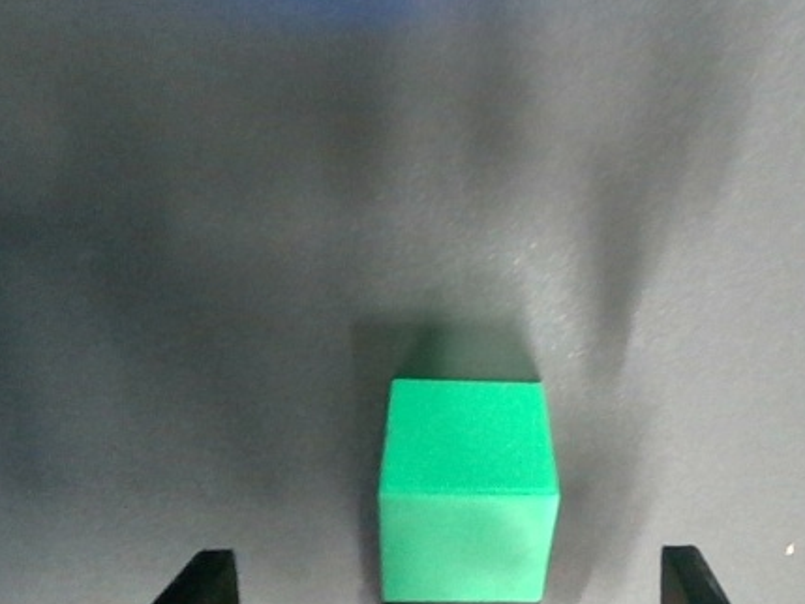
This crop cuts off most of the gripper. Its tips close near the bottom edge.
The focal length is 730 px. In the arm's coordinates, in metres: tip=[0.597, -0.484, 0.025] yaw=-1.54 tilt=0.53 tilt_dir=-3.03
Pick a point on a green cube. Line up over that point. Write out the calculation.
Green cube: pixel (468, 483)
Where the gripper would land: (451, 596)
Error right in the image: about 0.005 m
Error up in the image: about 0.044 m
Image right, in the arm's axes = (cos(yaw), sin(yaw)) = (cos(-1.54), sin(-1.54)) = (0.031, -1.000)
Image up, in the arm's axes = (-sin(yaw), cos(yaw)) = (1.000, 0.031)
Move = error right * image right + error up * image up = 0.005 * (0.031, -1.000) + 0.044 * (1.000, 0.031) = (0.044, -0.004) m
New position = tip + move = (0.597, -0.484) + (0.044, -0.004) = (0.641, -0.488) m
Length of the move = sqrt(0.044^2 + (-0.004)^2) = 0.044 m
Lined up before the move (within 0.02 m)? 0.044 >= 0.02, so no
